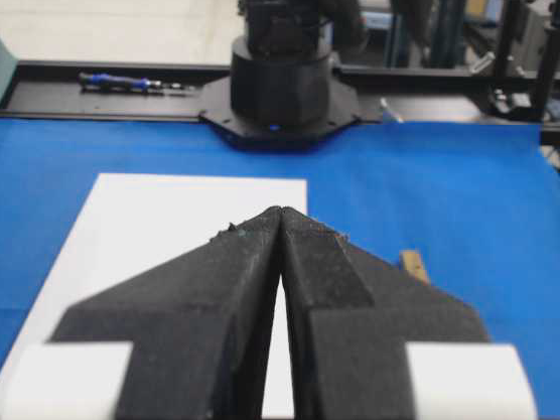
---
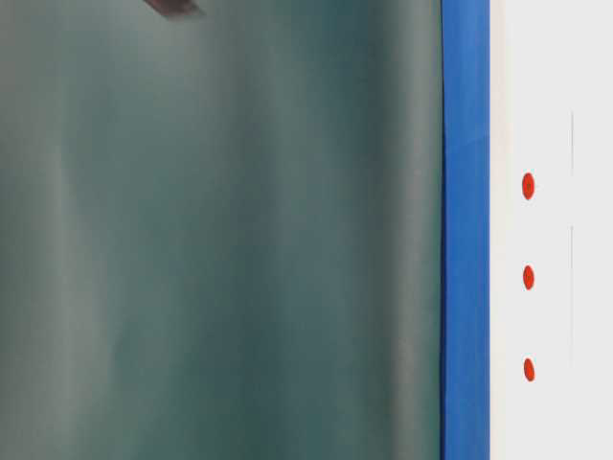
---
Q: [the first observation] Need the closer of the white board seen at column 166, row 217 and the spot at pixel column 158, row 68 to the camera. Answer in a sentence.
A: Comparing how far the white board seen at column 166, row 217 and the spot at pixel column 158, row 68 are from the camera, the nearer is the white board seen at column 166, row 217.
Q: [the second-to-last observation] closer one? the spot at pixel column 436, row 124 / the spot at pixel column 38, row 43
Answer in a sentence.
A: Of the spot at pixel column 436, row 124 and the spot at pixel column 38, row 43, nearest the camera position is the spot at pixel column 436, row 124.
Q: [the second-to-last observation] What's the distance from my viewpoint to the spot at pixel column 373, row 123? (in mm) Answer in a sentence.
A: Seen from the camera, the spot at pixel column 373, row 123 lies at a depth of 812mm.
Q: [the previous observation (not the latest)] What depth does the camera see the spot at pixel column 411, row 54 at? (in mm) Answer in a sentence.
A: The z-distance from the camera to the spot at pixel column 411, row 54 is 2014mm.
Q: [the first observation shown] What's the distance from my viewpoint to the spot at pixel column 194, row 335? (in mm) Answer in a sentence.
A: Seen from the camera, the spot at pixel column 194, row 335 lies at a depth of 61mm.
